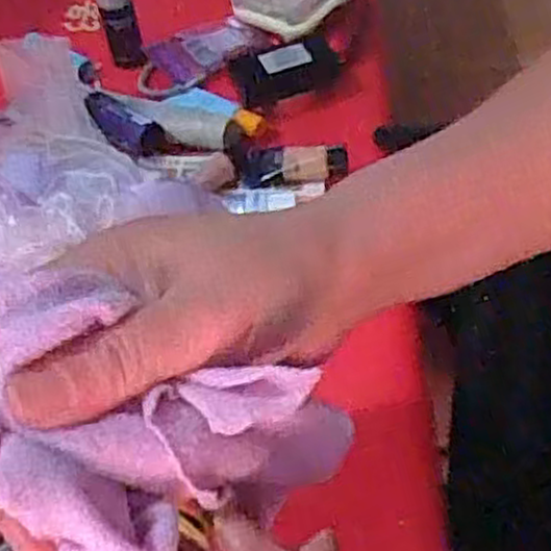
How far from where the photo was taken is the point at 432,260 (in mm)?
297

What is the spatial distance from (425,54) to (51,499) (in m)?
0.458

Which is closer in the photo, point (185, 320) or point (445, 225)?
point (185, 320)

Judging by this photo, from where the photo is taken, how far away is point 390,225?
0.278 metres

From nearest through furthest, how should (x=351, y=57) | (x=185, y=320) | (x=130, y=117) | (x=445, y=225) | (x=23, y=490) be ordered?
(x=23, y=490) < (x=185, y=320) < (x=445, y=225) < (x=130, y=117) < (x=351, y=57)

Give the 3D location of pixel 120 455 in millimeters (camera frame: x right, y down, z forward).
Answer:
(-41, 47, 226)

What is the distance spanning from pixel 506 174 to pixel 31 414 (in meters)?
0.185

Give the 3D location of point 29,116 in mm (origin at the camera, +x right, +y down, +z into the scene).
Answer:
(-158, -103, 516)

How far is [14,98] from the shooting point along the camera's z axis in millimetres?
516

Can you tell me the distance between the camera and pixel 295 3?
52.0 cm

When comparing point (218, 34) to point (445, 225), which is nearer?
point (445, 225)

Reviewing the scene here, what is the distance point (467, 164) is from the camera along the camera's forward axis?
293 mm

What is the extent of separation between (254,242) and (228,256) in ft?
0.038

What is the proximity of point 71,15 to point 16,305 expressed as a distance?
425 millimetres

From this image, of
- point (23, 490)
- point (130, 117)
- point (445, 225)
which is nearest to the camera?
point (23, 490)

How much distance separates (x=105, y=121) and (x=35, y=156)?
0.195 ft

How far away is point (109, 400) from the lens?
230 millimetres

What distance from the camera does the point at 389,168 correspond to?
0.978ft

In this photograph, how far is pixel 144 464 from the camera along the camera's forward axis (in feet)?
0.747

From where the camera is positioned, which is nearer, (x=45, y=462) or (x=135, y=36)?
(x=45, y=462)

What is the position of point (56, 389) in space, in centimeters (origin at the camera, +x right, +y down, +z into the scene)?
(-5.8, 2.9, 22.4)

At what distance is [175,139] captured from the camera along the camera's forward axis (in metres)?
0.493

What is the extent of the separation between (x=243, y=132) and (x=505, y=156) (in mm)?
231
